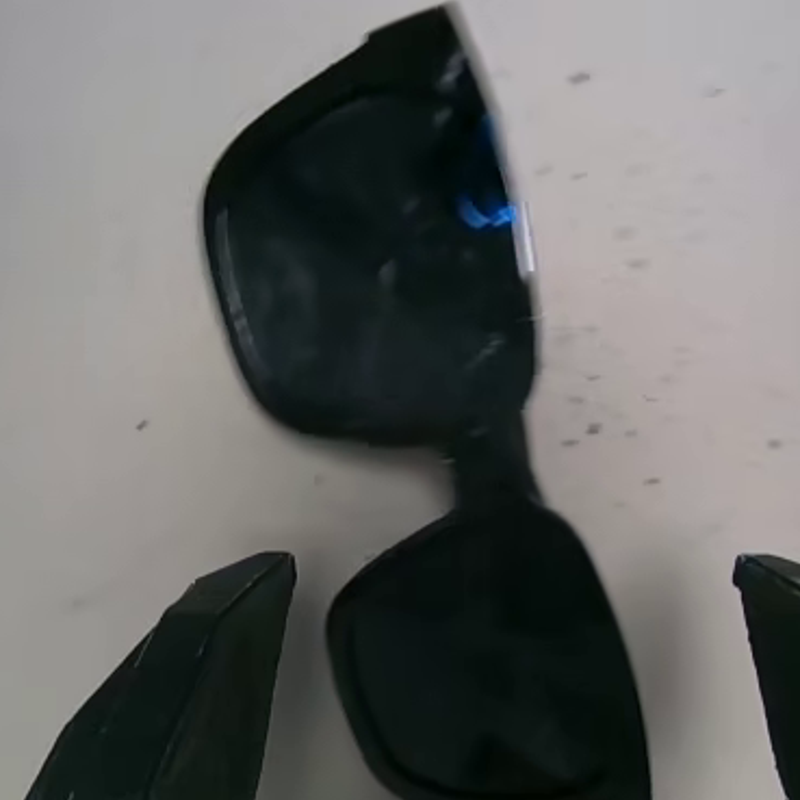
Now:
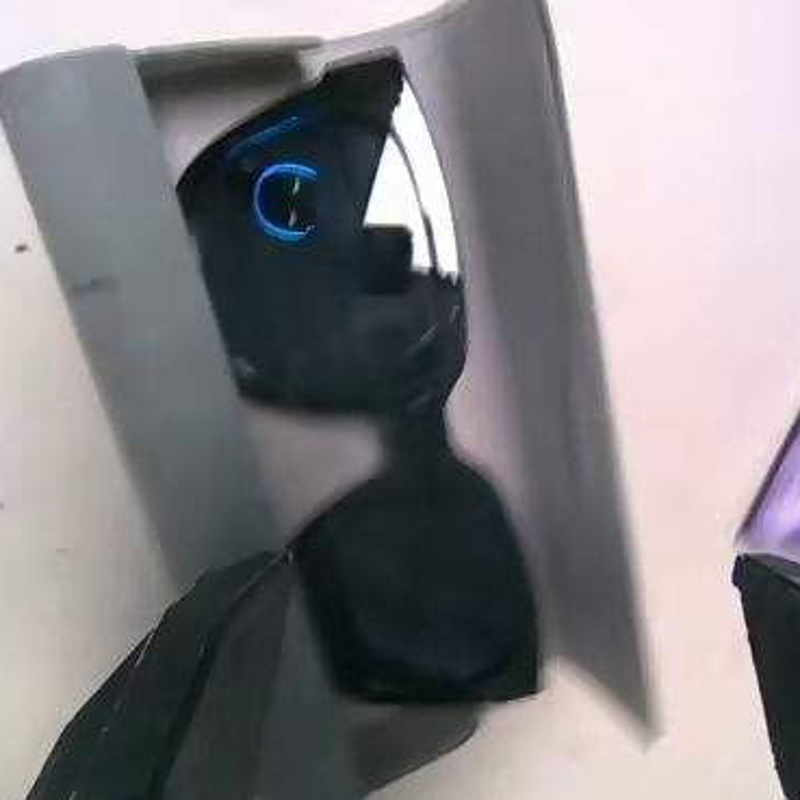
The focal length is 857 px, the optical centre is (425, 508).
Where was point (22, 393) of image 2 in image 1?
out of view
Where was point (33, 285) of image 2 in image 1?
out of view
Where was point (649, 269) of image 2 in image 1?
out of view
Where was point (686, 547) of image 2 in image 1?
out of view
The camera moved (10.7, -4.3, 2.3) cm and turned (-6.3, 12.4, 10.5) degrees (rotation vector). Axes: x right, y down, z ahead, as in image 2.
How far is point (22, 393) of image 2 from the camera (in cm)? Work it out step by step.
Match in image 1: out of view, so can't triangulate
Depth ~ 15.7 cm
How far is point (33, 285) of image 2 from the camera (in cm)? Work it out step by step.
Match in image 1: out of view, so can't triangulate
Depth ~ 15.4 cm
